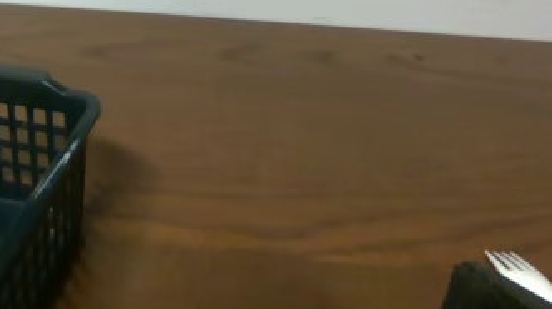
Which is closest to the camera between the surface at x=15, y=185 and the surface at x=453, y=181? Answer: the surface at x=15, y=185
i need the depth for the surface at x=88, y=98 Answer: 28.9 centimetres
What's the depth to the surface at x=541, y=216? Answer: 39.9 centimetres
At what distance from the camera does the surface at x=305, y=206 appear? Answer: 37.3 centimetres
